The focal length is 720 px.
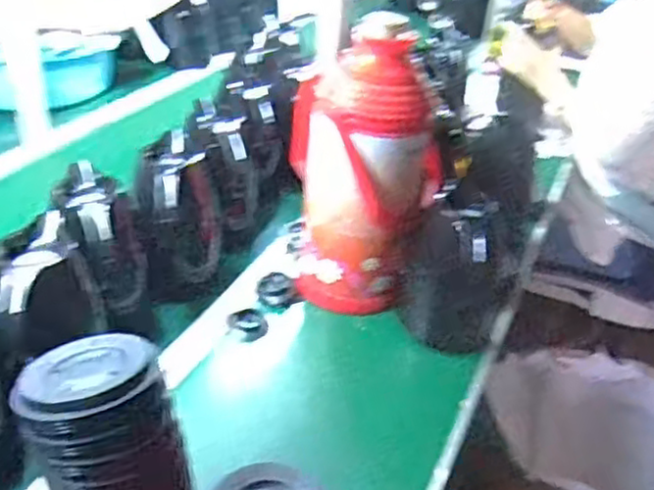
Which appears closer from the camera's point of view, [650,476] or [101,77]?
[650,476]

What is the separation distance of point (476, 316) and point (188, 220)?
409 millimetres

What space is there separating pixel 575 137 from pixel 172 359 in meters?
0.994

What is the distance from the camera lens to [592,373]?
1.435 m

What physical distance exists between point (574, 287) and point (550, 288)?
0.057m

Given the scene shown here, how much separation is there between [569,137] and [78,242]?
108.0 centimetres

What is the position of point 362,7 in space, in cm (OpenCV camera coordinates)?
(12.9, -86.4, 261.6)

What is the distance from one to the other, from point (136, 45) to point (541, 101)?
0.910 meters

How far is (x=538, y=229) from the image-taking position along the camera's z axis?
1.242m

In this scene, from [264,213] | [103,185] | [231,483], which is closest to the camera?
[231,483]

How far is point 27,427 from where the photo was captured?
0.623 meters

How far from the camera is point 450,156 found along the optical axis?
1163 millimetres

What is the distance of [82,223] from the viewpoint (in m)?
0.831

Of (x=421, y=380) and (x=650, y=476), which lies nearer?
(x=421, y=380)

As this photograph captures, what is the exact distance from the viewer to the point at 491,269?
0.985 meters

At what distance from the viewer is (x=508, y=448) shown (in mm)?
1256

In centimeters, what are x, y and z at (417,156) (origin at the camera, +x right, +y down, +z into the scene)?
(11.5, -11.3, 91.7)

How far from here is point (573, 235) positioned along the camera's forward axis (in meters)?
1.524

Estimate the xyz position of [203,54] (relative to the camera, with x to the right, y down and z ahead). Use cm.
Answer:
(-29.7, -45.9, 175.3)

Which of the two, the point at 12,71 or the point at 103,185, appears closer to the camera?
the point at 103,185

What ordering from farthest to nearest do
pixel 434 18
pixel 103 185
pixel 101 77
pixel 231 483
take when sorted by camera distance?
pixel 434 18 > pixel 101 77 > pixel 103 185 > pixel 231 483

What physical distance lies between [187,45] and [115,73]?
7.72 inches

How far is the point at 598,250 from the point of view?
1499 mm
